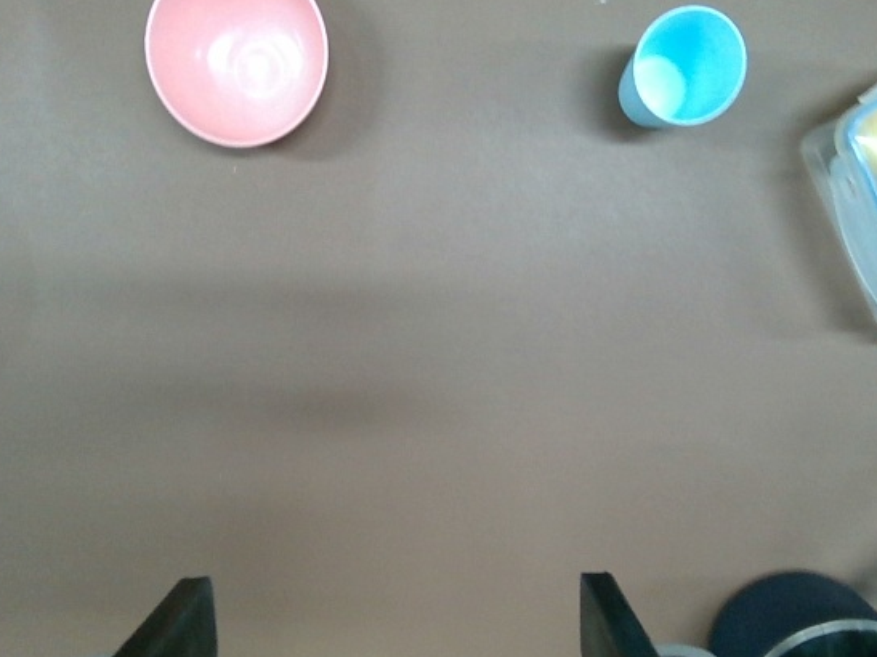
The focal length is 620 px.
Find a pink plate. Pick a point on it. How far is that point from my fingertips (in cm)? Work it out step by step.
Where the fingertips would meet: at (400, 582), depth ≈ 16.4 cm
Pink plate: at (236, 37), depth ≈ 49.0 cm
Forward = object depth − fingertip depth = 49.0 − 16.4 = 32.6 cm
Right of the fingertips ≈ -15.2 cm
Down from the fingertips ≈ -31.4 cm
Total distance = √(forward² + right² + down²) = √(32.6² + (-15.2)² + (-31.4)²) = 47.7 cm
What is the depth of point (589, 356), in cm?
54.1
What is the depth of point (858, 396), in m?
0.543
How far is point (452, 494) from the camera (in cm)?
56.9
